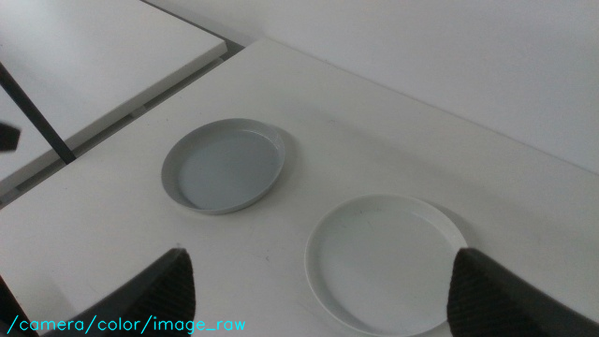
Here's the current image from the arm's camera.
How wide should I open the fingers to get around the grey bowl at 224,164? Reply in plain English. About 181 mm.
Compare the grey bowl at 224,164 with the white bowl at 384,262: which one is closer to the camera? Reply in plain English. The white bowl is nearer the lens.
